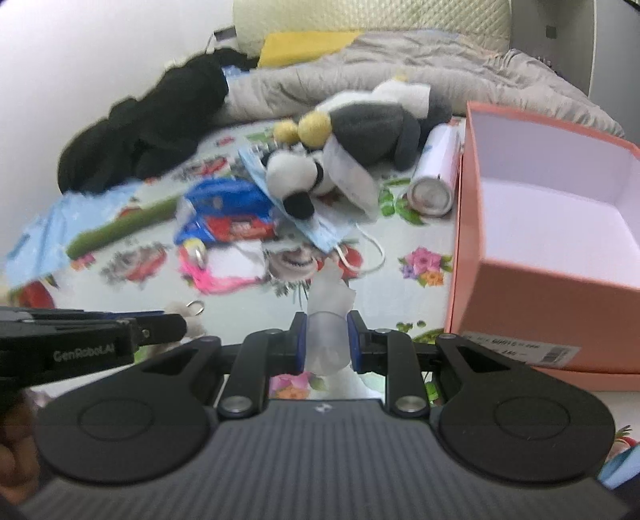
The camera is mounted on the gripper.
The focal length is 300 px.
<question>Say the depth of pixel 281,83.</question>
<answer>Pixel 281,83 appears at a camera distance of 655 millimeters.</answer>
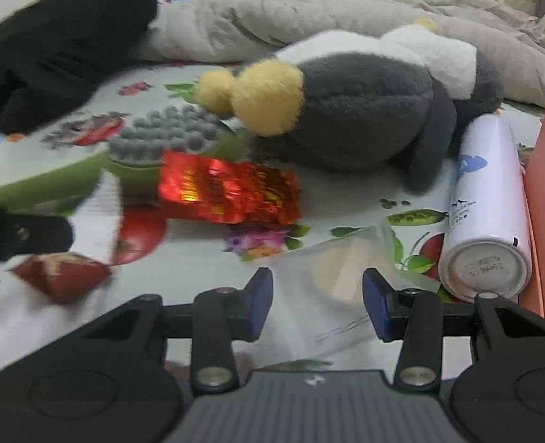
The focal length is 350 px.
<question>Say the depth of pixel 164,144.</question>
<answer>Pixel 164,144 appears at a camera distance of 256 millimeters.</answer>
